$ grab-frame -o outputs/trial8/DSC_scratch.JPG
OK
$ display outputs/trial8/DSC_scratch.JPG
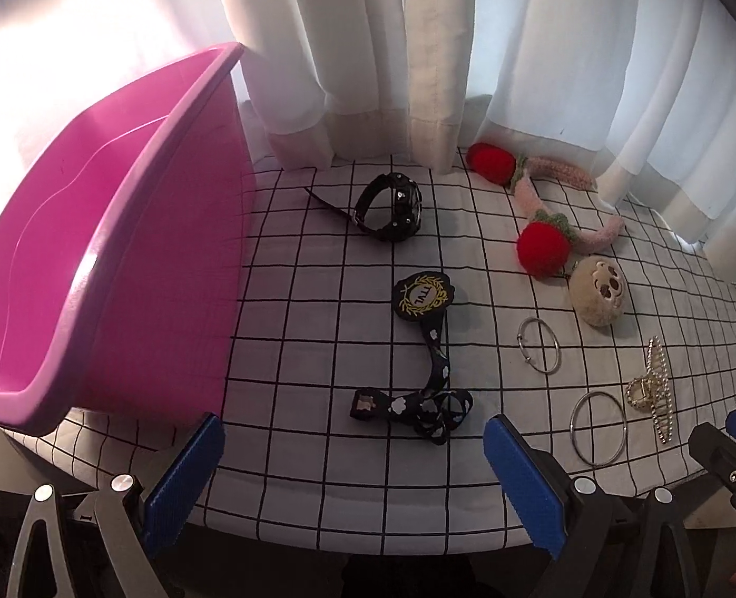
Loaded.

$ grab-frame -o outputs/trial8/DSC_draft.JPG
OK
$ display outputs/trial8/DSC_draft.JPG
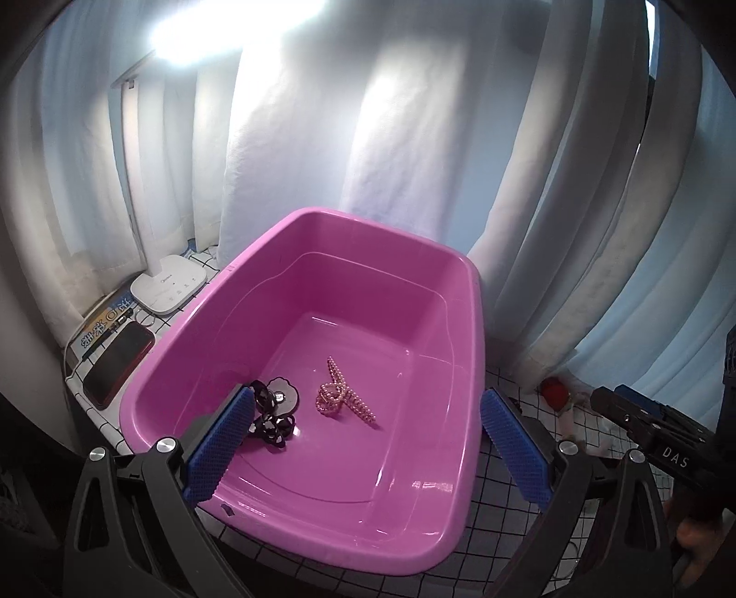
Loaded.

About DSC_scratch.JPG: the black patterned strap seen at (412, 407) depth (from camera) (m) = 0.224
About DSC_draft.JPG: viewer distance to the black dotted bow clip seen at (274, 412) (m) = 0.333
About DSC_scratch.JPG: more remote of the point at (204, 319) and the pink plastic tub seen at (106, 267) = point at (204, 319)
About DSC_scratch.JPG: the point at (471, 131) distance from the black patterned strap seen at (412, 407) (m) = 0.347
